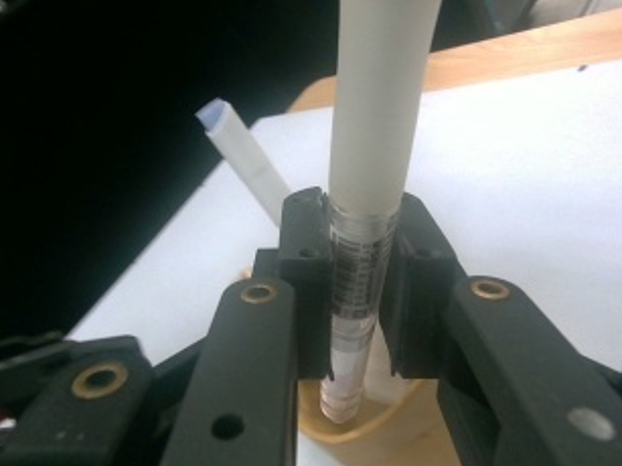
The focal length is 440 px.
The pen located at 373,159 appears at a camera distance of 3 in.
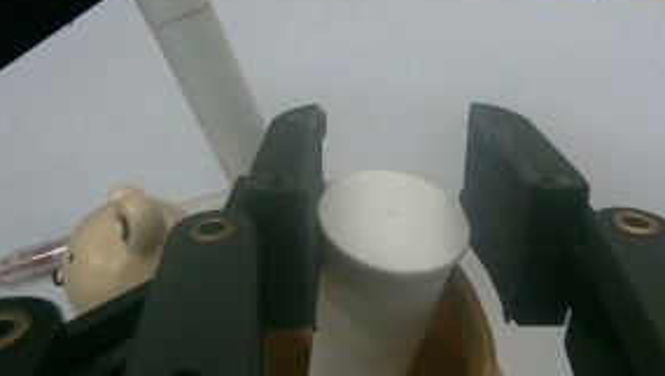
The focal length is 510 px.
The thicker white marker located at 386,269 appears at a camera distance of 3 in.
